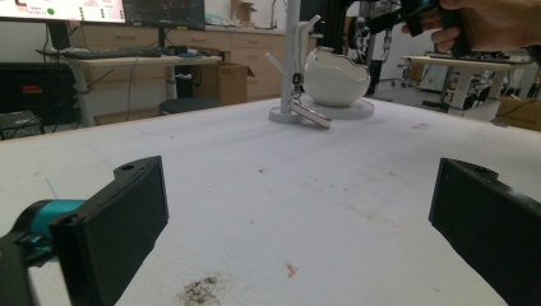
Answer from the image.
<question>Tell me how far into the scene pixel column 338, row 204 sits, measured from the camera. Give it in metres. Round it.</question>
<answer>about 0.25 metres</answer>
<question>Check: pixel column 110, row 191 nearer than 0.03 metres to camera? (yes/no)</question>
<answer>no</answer>
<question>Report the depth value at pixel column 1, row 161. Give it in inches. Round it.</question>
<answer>about 11 inches</answer>
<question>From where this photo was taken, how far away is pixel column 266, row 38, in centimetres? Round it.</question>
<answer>about 286 centimetres</answer>
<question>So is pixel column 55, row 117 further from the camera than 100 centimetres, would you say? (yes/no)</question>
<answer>yes</answer>
